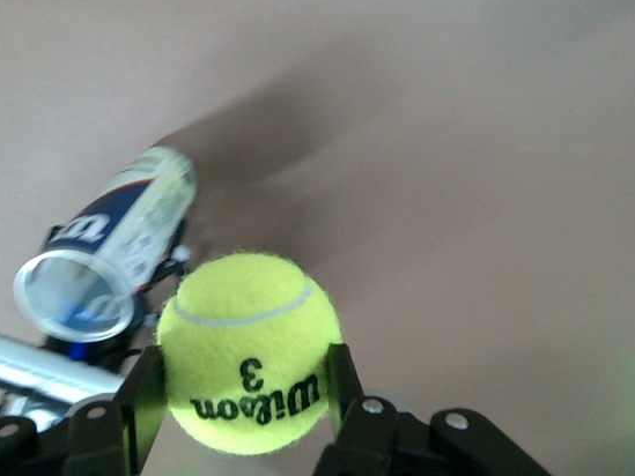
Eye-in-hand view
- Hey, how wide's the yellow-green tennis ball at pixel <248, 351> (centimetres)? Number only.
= 6.0
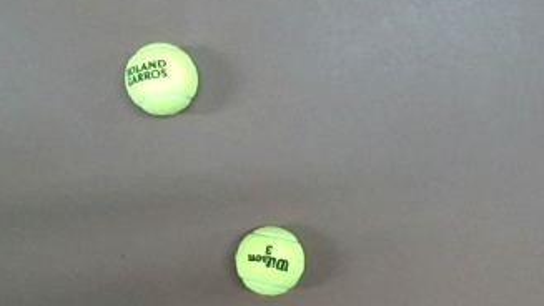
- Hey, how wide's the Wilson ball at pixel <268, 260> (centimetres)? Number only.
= 6.9
